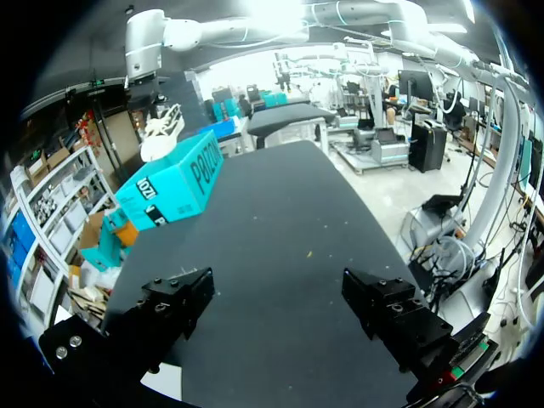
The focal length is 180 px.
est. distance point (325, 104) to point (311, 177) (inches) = 161.7
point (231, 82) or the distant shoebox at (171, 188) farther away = point (231, 82)
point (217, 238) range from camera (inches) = 15.2
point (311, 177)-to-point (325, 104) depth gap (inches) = 124.3
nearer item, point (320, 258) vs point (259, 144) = point (320, 258)
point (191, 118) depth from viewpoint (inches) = 60.1
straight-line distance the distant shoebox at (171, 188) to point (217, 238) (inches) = 7.4
